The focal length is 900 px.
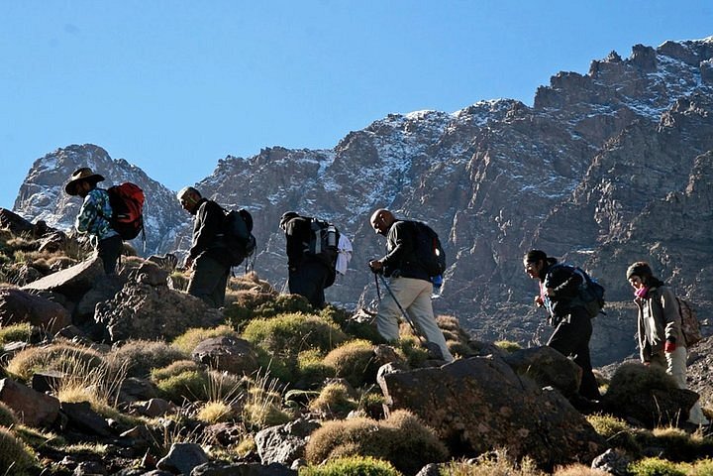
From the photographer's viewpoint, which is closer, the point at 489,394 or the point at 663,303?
the point at 489,394

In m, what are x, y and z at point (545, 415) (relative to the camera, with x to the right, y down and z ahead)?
(1.85, 1.73, 8.88)

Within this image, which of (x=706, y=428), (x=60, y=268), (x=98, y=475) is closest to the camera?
(x=98, y=475)

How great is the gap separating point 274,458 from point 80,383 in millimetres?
2427

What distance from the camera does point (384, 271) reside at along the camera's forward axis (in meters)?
13.1

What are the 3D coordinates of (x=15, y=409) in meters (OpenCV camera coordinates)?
(-2.76, 1.38, 7.32)

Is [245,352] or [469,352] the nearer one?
[245,352]

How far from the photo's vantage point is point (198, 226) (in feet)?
47.4

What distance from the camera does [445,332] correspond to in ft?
61.4

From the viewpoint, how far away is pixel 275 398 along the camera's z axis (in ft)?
32.2

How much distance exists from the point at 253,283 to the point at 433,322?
9355mm

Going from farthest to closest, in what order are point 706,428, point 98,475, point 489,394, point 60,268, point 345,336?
point 60,268 → point 345,336 → point 706,428 → point 489,394 → point 98,475

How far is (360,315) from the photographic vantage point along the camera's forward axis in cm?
1833

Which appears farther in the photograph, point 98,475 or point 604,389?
point 604,389

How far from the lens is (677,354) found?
12117 millimetres

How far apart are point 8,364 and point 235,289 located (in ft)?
35.0

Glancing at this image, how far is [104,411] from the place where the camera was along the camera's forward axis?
800 centimetres

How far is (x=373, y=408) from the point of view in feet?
31.3

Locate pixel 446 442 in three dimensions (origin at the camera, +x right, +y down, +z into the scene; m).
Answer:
(0.84, 1.91, 8.44)

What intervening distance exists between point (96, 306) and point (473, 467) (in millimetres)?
8319

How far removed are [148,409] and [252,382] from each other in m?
1.80

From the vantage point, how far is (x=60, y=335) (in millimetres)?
11500

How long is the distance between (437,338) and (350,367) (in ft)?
7.03
